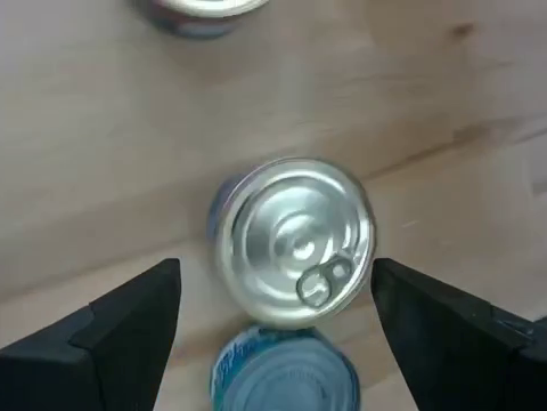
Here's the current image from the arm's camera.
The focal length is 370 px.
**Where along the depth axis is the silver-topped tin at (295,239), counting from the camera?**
18.1 centimetres

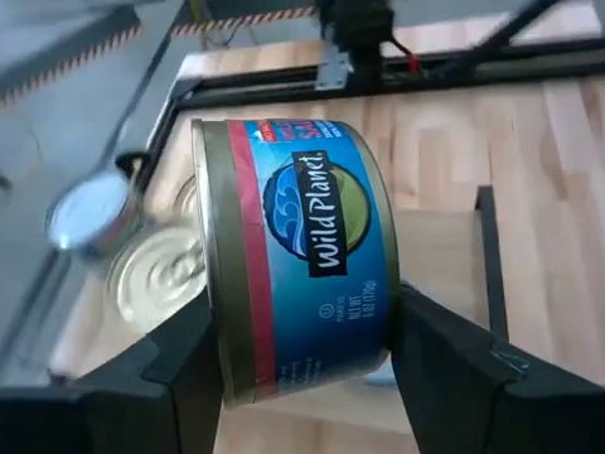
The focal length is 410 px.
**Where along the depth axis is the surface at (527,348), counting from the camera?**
44.4 centimetres

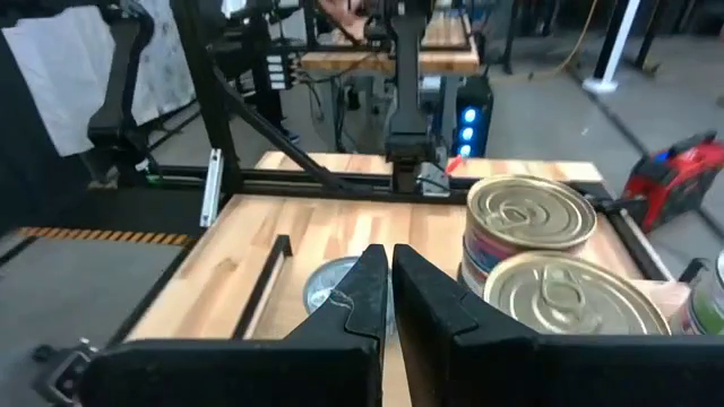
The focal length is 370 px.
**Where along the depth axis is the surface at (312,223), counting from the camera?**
69.9 centimetres

